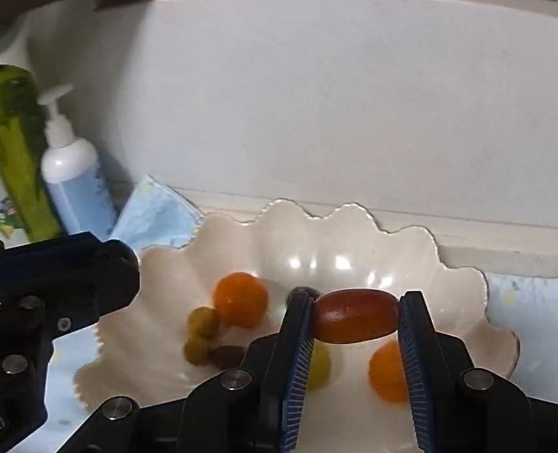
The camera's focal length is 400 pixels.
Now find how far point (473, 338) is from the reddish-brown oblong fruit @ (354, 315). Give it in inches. 6.9
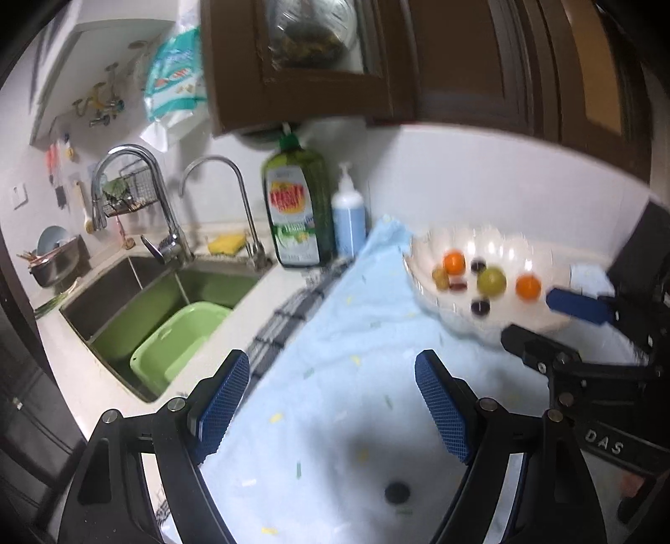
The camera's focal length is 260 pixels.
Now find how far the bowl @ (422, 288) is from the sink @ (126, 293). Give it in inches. 41.1
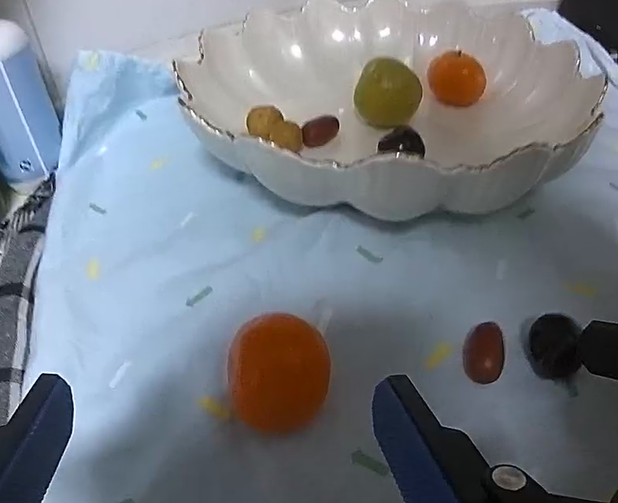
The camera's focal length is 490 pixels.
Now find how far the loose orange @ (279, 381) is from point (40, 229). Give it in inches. 8.0
